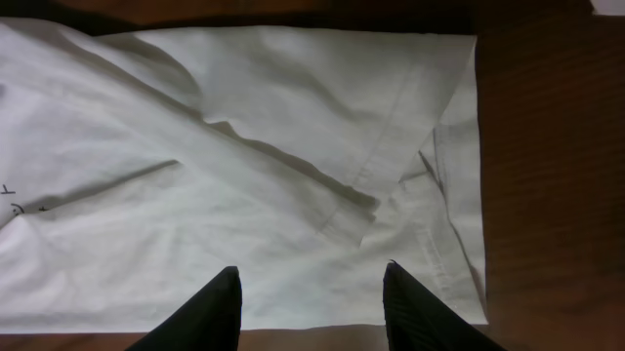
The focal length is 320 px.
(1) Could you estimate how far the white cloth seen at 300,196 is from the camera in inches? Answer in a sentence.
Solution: The distance between the lens and the white cloth seen at 300,196 is 7.1 inches.
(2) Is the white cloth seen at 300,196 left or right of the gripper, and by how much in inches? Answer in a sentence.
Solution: To be in line with the white cloth seen at 300,196, the fingertips should slide 0.2 inches to the left.
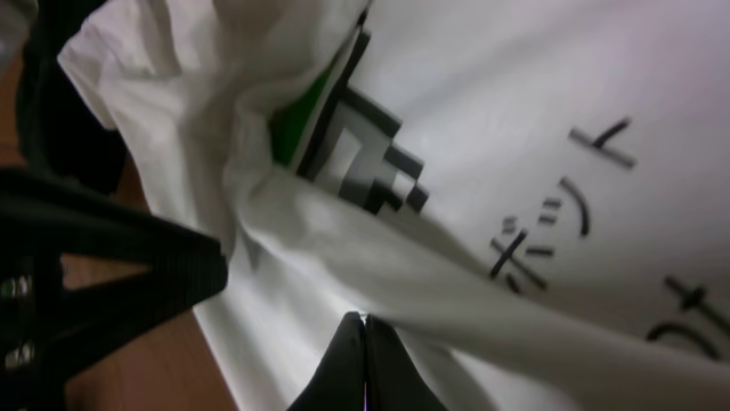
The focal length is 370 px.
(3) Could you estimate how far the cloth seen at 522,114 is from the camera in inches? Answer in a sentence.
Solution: The distance between the lens and the cloth seen at 522,114 is 3.5 inches.
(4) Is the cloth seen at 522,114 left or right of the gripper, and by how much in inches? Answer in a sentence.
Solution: To be in line with the cloth seen at 522,114, the fingertips should slide 1.6 inches to the right.
